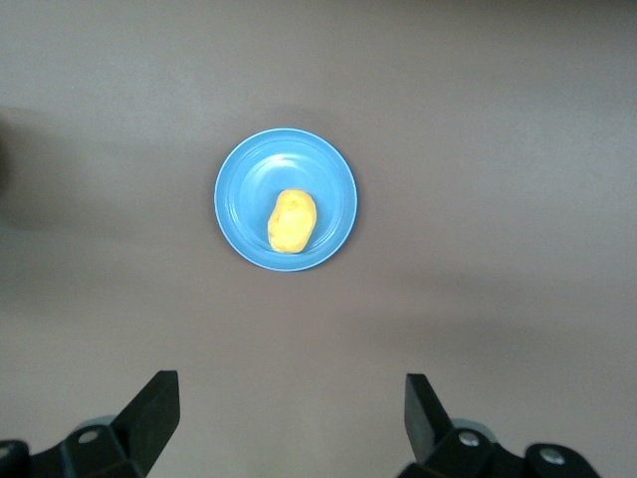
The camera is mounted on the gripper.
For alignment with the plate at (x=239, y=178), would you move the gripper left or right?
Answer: left
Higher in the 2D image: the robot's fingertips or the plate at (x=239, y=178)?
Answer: the plate at (x=239, y=178)
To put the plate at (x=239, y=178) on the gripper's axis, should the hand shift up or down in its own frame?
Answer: up
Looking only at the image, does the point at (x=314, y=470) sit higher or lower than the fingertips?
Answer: lower
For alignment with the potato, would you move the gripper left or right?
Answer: left
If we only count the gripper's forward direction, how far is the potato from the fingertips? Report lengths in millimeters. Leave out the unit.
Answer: 354
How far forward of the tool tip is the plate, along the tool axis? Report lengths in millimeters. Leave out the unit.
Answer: 390
